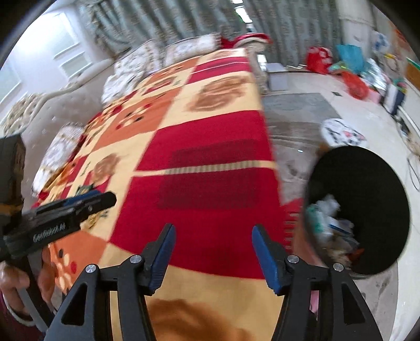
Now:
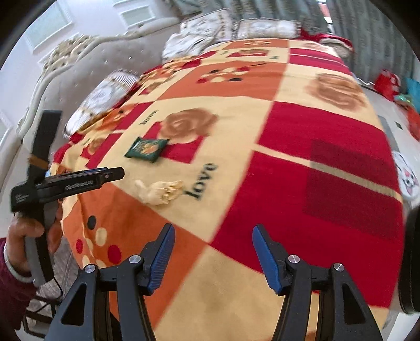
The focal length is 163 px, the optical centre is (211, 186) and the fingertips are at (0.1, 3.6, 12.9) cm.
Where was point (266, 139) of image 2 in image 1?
[141, 165]
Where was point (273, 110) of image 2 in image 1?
[153, 138]
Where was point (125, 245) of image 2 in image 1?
[79, 259]
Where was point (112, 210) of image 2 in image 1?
[70, 239]
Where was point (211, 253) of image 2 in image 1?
[109, 247]
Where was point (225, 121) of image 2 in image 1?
[124, 159]
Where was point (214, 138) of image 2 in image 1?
[116, 174]
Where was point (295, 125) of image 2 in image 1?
[165, 144]
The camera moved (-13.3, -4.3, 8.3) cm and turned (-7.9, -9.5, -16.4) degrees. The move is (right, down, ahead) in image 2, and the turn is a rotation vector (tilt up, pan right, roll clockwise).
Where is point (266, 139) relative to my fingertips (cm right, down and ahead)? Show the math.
In image 1: (141, 165)
Lens distortion: too large to triangulate
Depth: about 20.3 cm
Right of the camera: about 7.5 cm
Down from the camera: about -6.3 cm
From the fingertips = (right, down, depth) - fingertips = (7.5, -6.3, 20.3) - (0.1, 3.6, 12.9) = (7.4, -9.9, 7.4) cm
Between the fingers? no
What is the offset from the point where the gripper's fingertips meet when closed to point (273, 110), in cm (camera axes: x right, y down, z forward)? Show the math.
In image 1: (153, 138)
Lens distortion: too large to triangulate
Depth: about 23.2 cm
Right of the camera: about 10.3 cm
Down from the camera: about -12.6 cm
From the fingertips = (right, down, depth) - fingertips = (10.3, -12.6, 23.2) - (0.1, 3.6, 12.9) = (10.2, -16.2, 10.3) cm
Between the fingers? no
